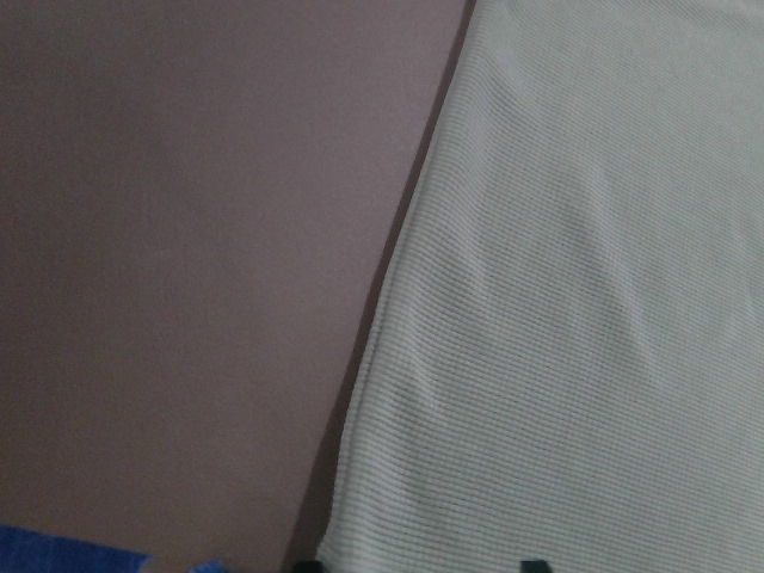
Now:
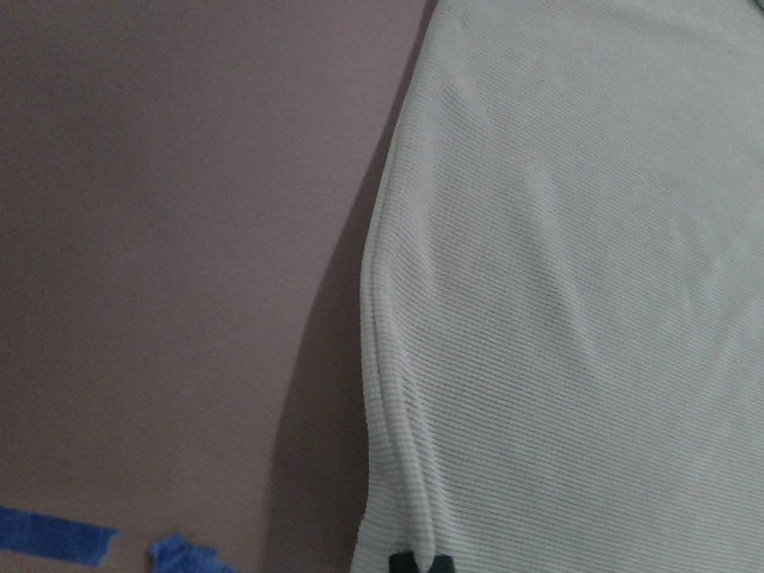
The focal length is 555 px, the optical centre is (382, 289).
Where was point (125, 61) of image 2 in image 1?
[157, 47]
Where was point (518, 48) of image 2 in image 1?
[567, 36]
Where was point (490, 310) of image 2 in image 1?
[543, 315]
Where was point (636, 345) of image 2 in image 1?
[699, 353]
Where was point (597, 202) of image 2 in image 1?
[653, 199]
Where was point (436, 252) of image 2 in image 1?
[485, 252]
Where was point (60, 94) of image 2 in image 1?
[88, 82]
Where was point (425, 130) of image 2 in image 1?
[472, 122]
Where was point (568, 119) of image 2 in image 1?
[621, 112]
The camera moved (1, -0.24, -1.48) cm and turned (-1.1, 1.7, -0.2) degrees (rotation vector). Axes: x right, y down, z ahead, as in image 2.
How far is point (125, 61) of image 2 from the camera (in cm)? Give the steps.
In image 1: (157, 47)
Lens distortion: small
With the camera's turn undone = (157, 47) rotated by (1.1, -1.7, 0.2) degrees = (136, 30)
Shift in y = 30 − 61 = -31 px
Pixels from centre = 30 − 289 = -259 px
Depth = (focal length × move down − pixels from centre × move ahead) / shift = (555 × (-0.24) − (-259) × (-1.48)) / (-31) = (-133.2 − 383.32) / (-31) = -516.52 / (-31) = 16.7 cm
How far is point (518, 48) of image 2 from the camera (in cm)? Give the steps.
In image 1: (567, 36)
Lens distortion: small
With the camera's turn undone = (567, 36) rotated by (1.1, -1.7, 0.2) degrees = (551, 26)
Shift in x = 551 − 518 = 33 px
Pixels from centre = 551 − 382 = 169 px
Depth = (focal length × move right − pixels from centre × move ahead) / shift = (555 × 1 − 169 × (-1.48)) / 33 = (555 − (-250.12)) / 33 = 805.12 / 33 = 24.4 cm
